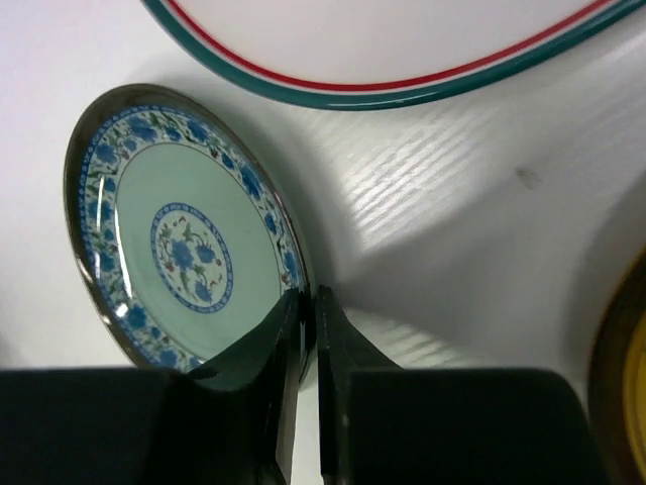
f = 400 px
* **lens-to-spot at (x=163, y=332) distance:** 216 mm
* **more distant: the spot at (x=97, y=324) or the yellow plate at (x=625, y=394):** the spot at (x=97, y=324)
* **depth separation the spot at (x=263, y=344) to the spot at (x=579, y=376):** 26 mm
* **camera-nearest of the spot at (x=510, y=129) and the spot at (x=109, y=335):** the spot at (x=510, y=129)
